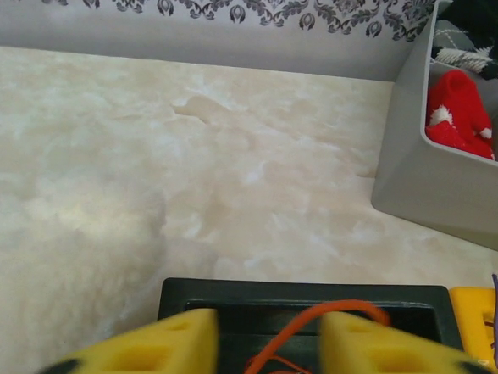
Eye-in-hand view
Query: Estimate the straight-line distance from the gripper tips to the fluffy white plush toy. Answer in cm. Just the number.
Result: 16.7
